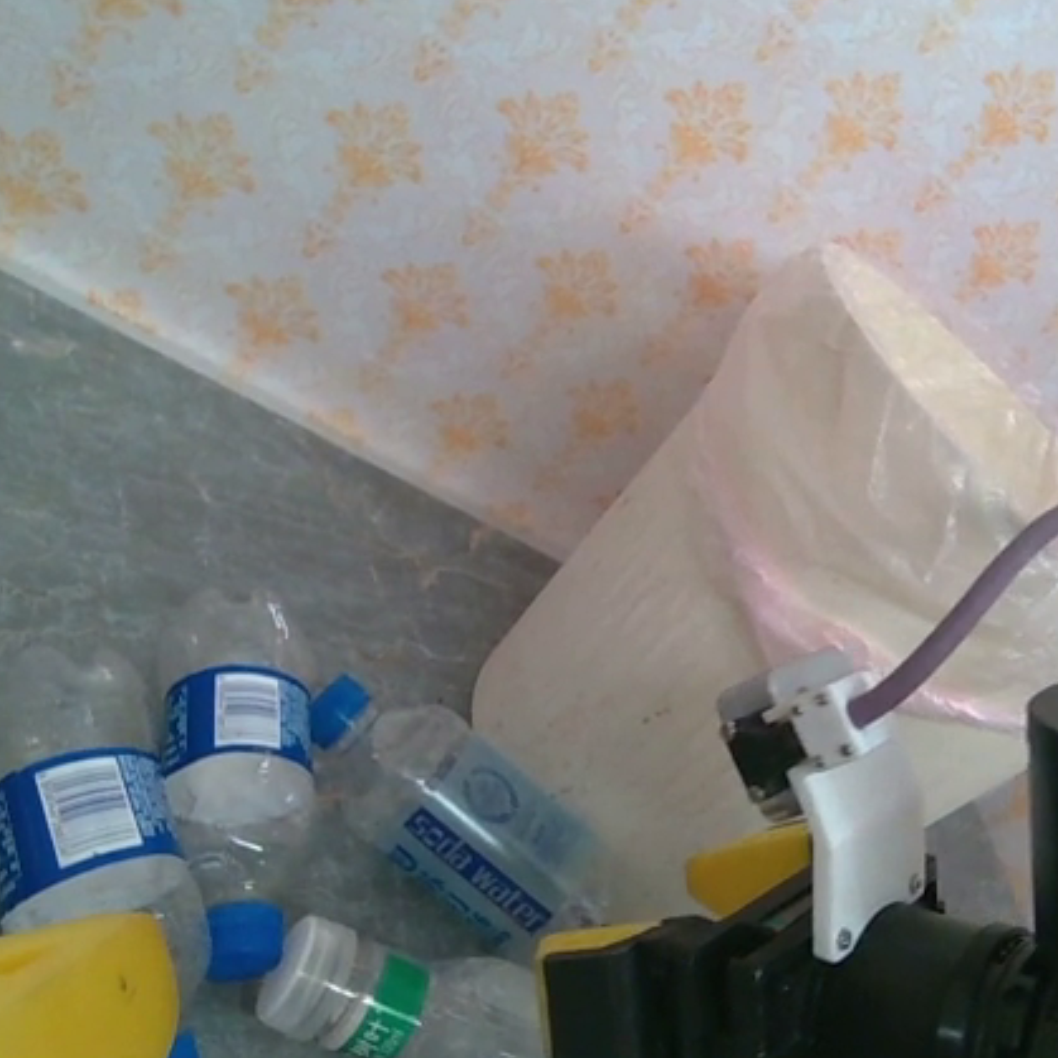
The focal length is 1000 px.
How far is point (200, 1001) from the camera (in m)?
0.36
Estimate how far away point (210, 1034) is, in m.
0.35
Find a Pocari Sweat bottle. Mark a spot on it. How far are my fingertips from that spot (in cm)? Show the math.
Where the fingertips would meet: pixel (651, 960), depth ≈ 9.4 cm
Pocari Sweat bottle: pixel (233, 660), depth ≈ 39.8 cm
Forward = object depth - fingertip depth = 39.8 - 9.4 = 30.4 cm
Right of the fingertips ≈ -16.4 cm
Down from the fingertips ≈ -0.8 cm
Distance = sqrt(forward^2 + right^2 + down^2) = sqrt(30.4^2 + (-16.4)^2 + (-0.8)^2) = 34.6 cm
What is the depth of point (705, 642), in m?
0.42
